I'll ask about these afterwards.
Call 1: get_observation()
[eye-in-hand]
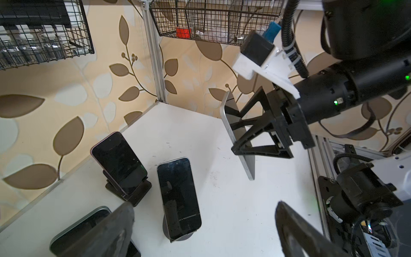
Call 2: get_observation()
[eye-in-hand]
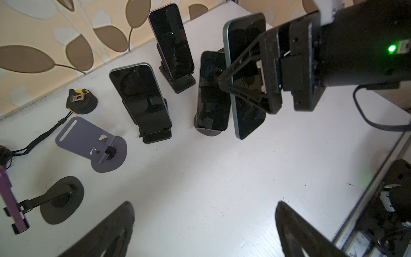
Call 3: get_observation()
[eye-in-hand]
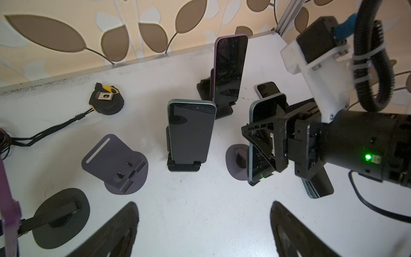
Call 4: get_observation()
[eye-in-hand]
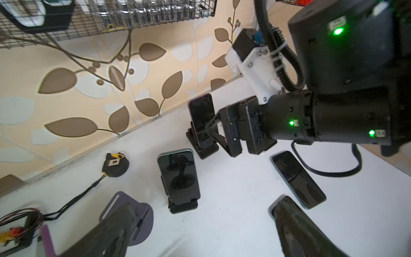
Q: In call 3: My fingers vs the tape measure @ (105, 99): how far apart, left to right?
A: 22.2 centimeters left.
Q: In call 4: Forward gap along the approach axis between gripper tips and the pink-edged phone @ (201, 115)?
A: 30.5 centimeters.
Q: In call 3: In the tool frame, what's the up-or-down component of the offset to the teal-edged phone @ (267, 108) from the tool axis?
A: 1.3 centimeters up.
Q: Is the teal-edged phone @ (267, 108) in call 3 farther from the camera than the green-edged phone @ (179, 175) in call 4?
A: No.
